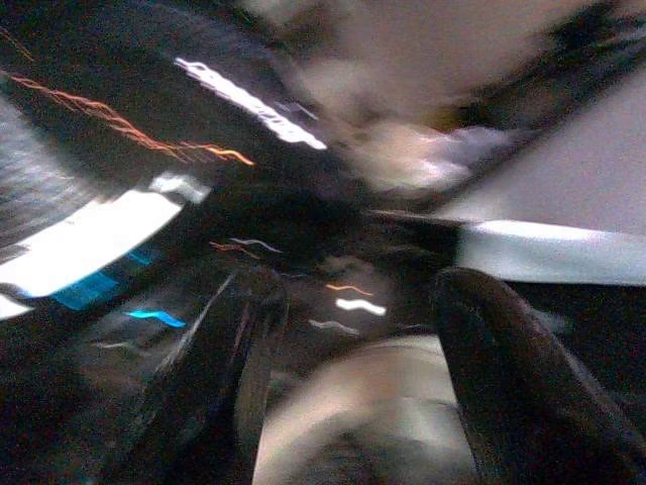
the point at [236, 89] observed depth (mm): 372
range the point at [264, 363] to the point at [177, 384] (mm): 22
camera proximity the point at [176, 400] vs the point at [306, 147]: point at [176, 400]
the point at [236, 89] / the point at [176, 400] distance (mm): 356
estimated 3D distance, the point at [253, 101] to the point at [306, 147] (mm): 62
